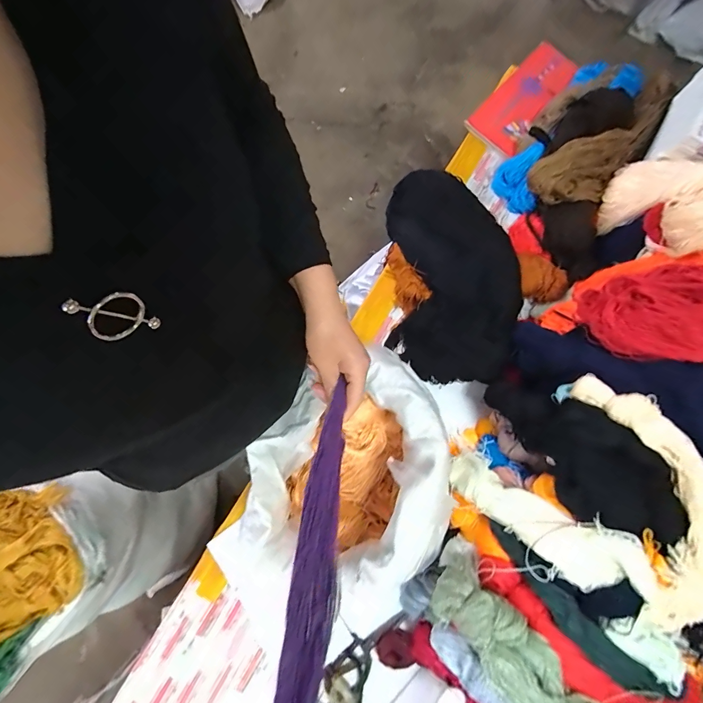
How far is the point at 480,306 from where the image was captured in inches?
31.35

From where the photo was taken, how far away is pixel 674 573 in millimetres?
508

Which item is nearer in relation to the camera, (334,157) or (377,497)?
(377,497)

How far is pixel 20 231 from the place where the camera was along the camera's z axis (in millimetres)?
156

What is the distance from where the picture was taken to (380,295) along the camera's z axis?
88.2cm

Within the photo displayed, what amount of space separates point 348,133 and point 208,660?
1.922 metres

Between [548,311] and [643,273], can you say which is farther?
[548,311]

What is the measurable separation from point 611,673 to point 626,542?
0.185m

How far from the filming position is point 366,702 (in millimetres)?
694

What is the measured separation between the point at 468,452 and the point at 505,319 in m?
0.281

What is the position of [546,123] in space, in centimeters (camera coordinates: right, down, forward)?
(46.3, -53.9, 89.6)

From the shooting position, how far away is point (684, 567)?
507mm

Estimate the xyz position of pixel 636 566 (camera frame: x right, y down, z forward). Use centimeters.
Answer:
(38.6, 29.1, 51.3)

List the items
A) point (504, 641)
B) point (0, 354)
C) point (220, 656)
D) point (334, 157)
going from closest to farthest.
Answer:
1. point (0, 354)
2. point (504, 641)
3. point (220, 656)
4. point (334, 157)

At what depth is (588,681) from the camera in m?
0.533

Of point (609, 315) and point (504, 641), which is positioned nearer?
point (504, 641)

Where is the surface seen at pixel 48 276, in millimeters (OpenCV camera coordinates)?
(-269, -66, 335)

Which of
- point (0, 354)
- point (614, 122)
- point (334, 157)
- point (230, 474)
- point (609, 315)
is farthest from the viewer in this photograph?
point (334, 157)

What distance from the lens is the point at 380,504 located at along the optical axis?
2.101 ft

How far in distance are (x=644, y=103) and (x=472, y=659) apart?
1291 mm

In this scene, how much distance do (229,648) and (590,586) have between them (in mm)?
631

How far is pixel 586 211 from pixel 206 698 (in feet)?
4.020

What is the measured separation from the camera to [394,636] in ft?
2.361
